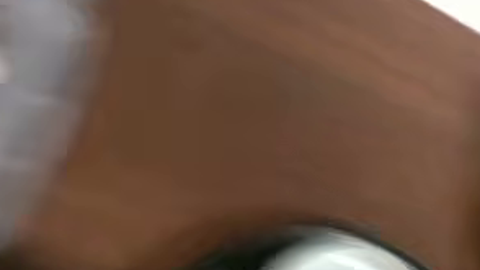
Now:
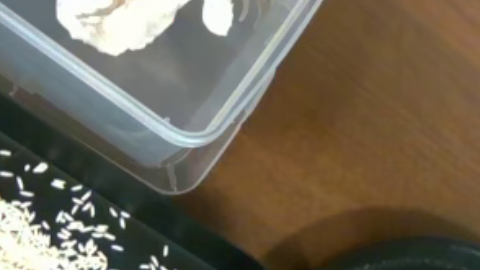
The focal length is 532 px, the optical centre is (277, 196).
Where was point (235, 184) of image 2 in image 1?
[53, 231]
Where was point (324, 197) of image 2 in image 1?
[155, 220]
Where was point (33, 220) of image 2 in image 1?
out of view
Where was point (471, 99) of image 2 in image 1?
[294, 88]
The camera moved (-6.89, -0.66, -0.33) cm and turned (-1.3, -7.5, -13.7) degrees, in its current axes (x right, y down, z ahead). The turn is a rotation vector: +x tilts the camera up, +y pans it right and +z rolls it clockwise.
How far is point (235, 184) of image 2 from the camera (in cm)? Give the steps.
In image 1: (53, 231)
Lens distortion: small
With the camera's turn undone = (53, 231) rotated by (1.3, 7.5, 13.7) degrees = (130, 174)
Disparity in x = 130 - 235 = -105 px
Pixels from centre = 130 - 277 = -147 px
Depth = (focal length × move right - pixels from centre × move ahead) / disparity = (532 × (-6.89) - (-147) × (-0.33)) / (-105) = (-3665.48 - 48.51) / (-105) = -3713.99 / (-105) = 35.4 cm
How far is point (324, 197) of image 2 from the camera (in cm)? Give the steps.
In image 1: (155, 220)
Lens distortion: small
With the camera's turn undone = (155, 220) rotated by (1.3, 7.5, 13.7) degrees = (225, 187)
Disparity in x = 225 - 324 = -99 px
Pixels from centre = 225 - 277 = -52 px
Depth = (focal length × move right - pixels from centre × move ahead) / disparity = (532 × (-6.89) - (-52) × (-0.33)) / (-99) = (-3665.48 - 17.16) / (-99) = -3682.64 / (-99) = 37.2 cm
